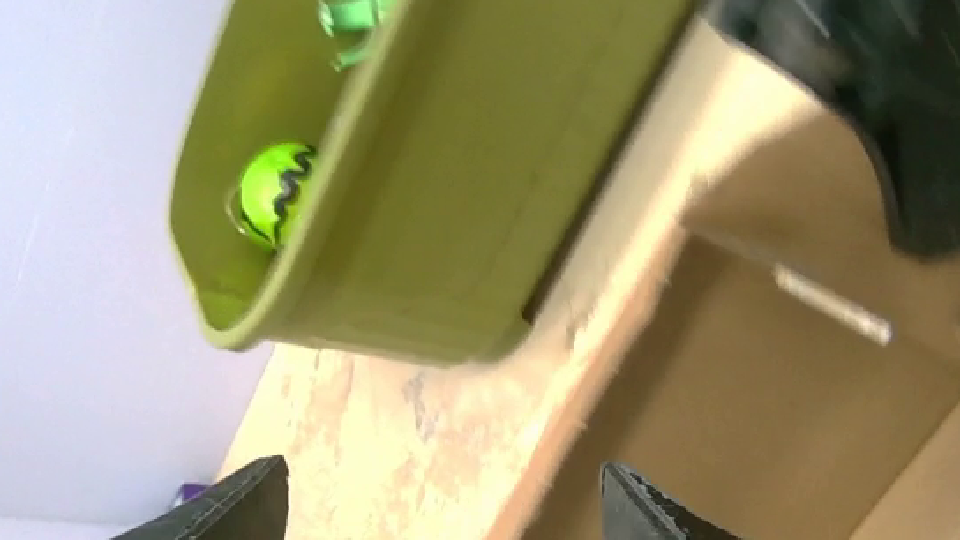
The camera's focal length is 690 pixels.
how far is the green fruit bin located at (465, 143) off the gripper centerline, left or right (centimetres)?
0.3 cm to the right
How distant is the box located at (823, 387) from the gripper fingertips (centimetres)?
14.2 cm
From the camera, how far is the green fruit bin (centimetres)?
31.5 cm
